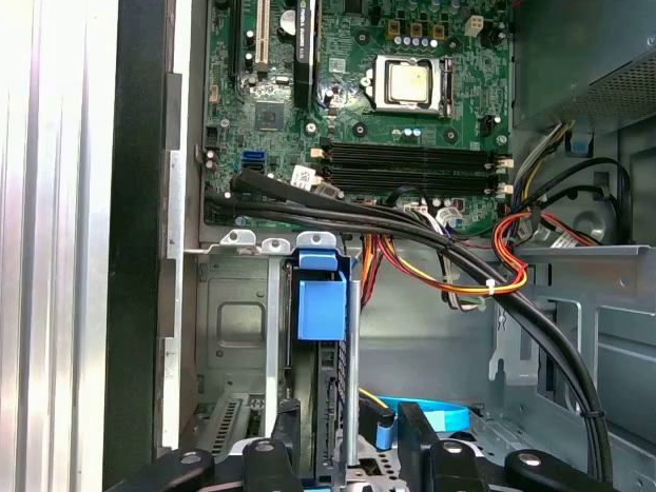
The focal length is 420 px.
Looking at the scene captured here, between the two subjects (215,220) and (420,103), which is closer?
(215,220)

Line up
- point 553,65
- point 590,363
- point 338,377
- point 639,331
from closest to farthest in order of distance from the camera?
point 338,377
point 590,363
point 639,331
point 553,65

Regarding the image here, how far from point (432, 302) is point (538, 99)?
18.2 cm

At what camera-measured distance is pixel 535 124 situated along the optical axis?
348 millimetres

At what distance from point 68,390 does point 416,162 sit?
12.88 inches

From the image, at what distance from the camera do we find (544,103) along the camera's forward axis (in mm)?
316

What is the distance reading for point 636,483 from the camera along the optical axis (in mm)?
213

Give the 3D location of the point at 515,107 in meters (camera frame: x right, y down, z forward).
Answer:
(0.160, -0.118, 0.355)

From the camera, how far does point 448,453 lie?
99mm

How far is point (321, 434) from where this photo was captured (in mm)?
188

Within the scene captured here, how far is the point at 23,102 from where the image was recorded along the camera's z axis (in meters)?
0.32

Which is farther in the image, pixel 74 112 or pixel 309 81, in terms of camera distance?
pixel 74 112

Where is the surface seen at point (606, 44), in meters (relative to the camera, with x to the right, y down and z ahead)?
(0.170, -0.123, 0.253)

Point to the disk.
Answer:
[319, 308]

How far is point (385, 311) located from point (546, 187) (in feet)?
0.54

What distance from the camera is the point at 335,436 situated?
19.0 cm

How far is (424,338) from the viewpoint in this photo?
1.158ft

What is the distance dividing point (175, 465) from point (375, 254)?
19.8 cm
